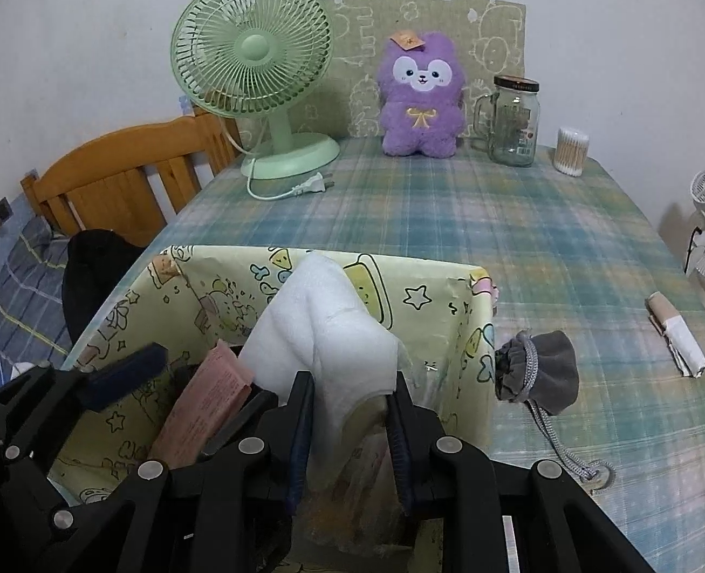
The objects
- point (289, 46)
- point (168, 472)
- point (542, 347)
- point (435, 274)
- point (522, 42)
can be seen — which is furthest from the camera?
point (522, 42)

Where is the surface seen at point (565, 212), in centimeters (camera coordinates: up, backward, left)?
(9.6, -35.2, -27.0)

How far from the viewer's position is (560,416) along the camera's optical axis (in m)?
0.18

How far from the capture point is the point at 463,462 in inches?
2.69

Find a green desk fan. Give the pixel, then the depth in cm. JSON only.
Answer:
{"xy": [254, 57], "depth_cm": 32.0}

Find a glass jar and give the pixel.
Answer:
(513, 116)

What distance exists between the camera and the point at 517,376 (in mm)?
175

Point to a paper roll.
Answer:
(675, 338)

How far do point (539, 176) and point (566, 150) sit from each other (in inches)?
2.91

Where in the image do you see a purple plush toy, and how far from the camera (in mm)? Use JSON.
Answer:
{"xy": [421, 100], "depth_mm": 433}

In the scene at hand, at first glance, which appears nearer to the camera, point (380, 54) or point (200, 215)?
point (200, 215)

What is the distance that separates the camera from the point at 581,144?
1.289ft

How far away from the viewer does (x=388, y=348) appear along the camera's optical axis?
10.3 centimetres

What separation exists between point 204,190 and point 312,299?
46.7cm

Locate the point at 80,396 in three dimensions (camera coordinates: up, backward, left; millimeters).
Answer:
(-47, -104, 120)

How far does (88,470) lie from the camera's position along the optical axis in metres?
0.11

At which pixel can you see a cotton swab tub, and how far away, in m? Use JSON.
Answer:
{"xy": [572, 151], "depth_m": 0.409}

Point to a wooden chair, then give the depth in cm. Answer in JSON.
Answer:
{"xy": [130, 181], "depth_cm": 68.7}

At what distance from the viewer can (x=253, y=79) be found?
345 millimetres

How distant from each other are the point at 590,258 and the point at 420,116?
31.3cm

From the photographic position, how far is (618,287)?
25.2 centimetres

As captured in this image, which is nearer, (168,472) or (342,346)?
(168,472)

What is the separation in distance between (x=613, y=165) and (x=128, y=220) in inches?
47.50
